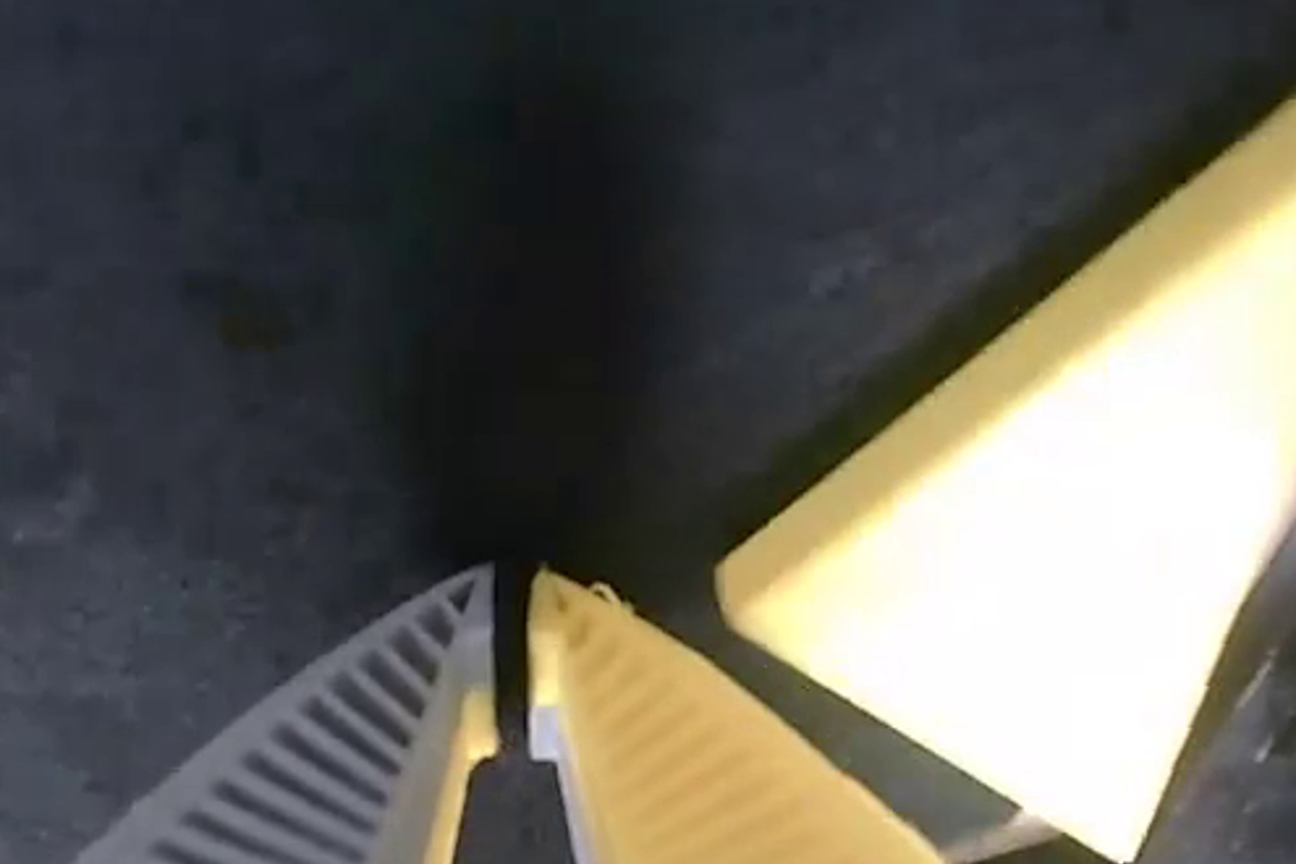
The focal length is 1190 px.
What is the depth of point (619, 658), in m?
0.110
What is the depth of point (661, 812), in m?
0.094
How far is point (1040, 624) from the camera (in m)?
0.122
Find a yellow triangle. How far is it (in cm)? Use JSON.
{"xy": [1022, 577], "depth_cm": 11.7}
